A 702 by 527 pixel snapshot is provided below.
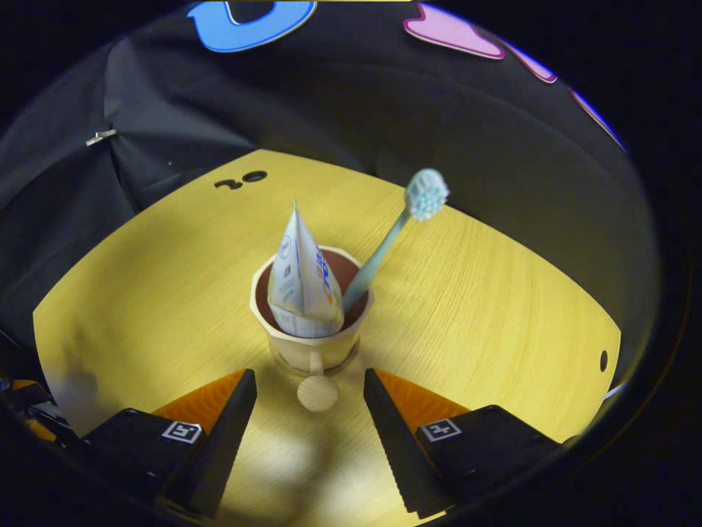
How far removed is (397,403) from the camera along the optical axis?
9.7cm

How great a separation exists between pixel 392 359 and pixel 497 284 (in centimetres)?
20.2

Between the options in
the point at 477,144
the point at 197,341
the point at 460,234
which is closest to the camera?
the point at 197,341

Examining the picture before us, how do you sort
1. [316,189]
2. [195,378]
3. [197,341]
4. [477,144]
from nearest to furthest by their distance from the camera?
1. [195,378]
2. [197,341]
3. [477,144]
4. [316,189]

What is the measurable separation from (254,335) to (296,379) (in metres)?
0.070

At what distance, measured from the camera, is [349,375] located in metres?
0.202

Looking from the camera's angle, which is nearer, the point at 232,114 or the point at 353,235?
the point at 353,235

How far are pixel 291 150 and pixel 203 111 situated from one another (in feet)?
0.982

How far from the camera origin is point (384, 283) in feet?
0.920

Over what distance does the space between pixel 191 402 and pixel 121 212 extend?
912 mm

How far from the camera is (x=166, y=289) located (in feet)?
0.804

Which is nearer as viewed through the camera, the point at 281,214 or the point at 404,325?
the point at 404,325

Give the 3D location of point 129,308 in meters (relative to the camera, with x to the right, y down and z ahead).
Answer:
(-0.305, 0.071, 0.214)

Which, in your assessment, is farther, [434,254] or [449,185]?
[449,185]

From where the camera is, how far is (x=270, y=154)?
53.3 cm

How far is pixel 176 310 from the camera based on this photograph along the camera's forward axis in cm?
22.6

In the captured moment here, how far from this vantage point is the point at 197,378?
0.575 ft

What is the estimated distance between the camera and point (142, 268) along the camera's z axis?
10.42 inches

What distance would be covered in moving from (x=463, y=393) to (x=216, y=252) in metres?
0.376

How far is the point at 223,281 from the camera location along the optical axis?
0.264 m

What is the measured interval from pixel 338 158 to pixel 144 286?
17.83 inches

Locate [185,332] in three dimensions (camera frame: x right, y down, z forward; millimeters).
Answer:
(-185, 90, 209)

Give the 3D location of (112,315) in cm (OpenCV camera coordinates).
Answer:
(-34.0, 8.6, 19.9)
